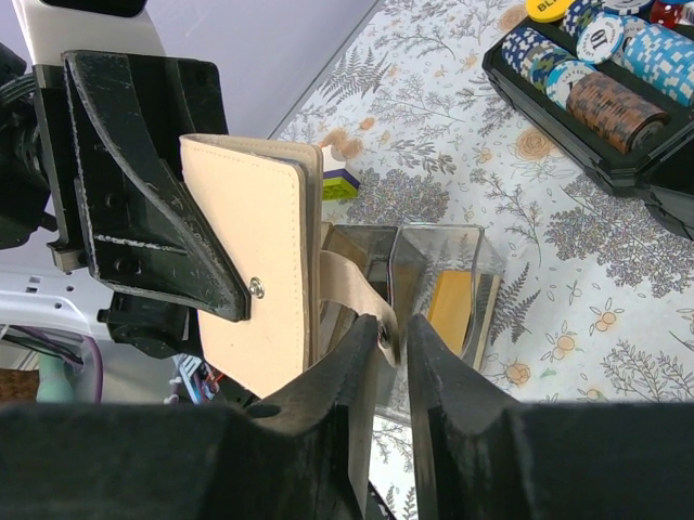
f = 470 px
[request] Which object lies further away from the lens, point 55,33 or point 441,402?
[reply] point 55,33
[request] Let me know the depth of point 200,151. [centimetres] Leave out the unit.
[reply] 19.2
[request] depth from camera for point 288,174
[centimetres] Leave out the unit.
[reply] 15.5
